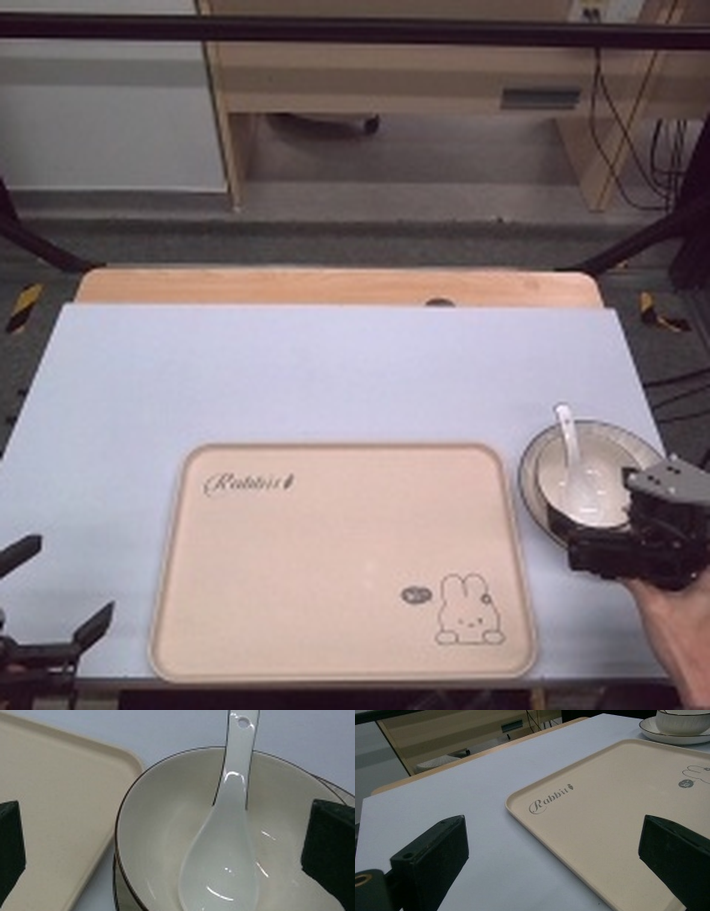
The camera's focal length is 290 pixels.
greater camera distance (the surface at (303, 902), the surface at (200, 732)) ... the surface at (200, 732)
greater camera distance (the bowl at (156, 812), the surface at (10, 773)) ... the surface at (10, 773)
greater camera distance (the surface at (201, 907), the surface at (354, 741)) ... the surface at (354, 741)
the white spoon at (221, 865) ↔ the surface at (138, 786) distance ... 3 in
